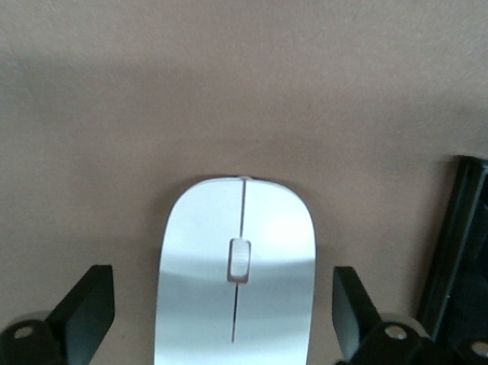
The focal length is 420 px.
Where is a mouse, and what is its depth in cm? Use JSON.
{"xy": [237, 260], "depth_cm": 14.8}
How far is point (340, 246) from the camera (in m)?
0.168
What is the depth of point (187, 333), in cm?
15.2
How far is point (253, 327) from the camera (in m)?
0.152
